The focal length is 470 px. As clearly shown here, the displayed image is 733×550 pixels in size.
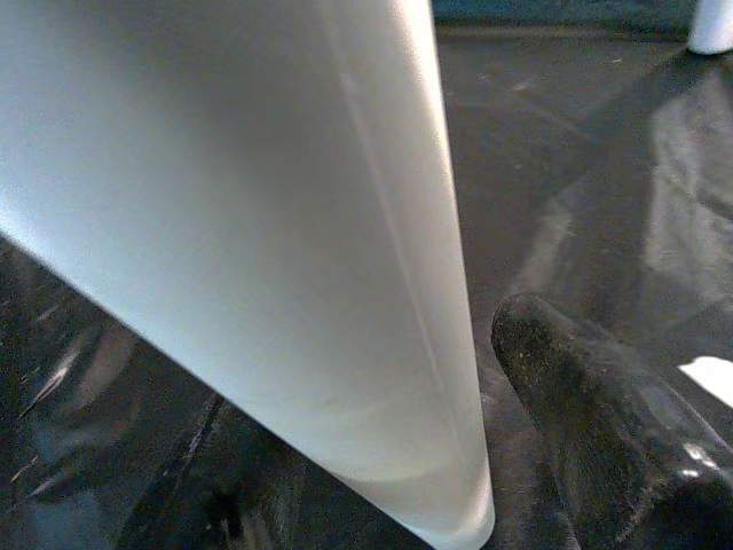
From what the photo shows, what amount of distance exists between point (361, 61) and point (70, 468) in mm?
267

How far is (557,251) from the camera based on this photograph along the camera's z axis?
0.775 feet

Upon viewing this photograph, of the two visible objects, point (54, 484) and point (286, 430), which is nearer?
point (286, 430)

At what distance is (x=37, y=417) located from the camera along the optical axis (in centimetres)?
26.1

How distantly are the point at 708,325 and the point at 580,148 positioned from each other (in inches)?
5.14

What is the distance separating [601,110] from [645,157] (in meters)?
0.052

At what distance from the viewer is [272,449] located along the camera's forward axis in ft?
0.221

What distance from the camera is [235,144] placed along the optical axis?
4.5 cm

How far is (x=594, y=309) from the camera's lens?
0.211 metres

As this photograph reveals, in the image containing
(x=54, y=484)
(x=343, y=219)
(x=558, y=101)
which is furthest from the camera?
(x=558, y=101)

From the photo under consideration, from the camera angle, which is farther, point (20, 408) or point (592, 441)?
point (20, 408)

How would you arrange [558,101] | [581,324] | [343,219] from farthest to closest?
1. [558,101]
2. [581,324]
3. [343,219]

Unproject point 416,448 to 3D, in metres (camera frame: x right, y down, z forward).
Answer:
(0.008, 0.029, 0.077)

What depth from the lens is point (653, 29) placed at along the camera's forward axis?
334mm

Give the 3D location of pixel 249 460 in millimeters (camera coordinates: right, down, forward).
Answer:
(-17, 26, 65)

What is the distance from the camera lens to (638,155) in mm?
263

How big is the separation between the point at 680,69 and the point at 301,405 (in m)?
0.354

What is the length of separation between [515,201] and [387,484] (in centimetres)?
21.4

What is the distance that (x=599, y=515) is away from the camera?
0.062m

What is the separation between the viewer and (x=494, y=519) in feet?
0.481

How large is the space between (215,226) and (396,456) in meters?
0.048

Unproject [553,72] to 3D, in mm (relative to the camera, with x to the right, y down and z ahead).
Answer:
(133, -148, 333)
